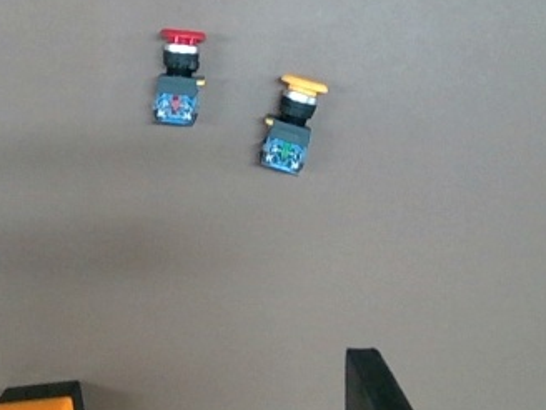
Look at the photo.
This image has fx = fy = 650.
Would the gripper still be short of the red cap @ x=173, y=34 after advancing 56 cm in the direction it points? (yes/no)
No.
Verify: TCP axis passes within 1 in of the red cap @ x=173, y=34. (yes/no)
No.
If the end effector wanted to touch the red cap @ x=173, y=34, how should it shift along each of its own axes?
Left 0.6 cm; up 9.3 cm; forward 37.2 cm.
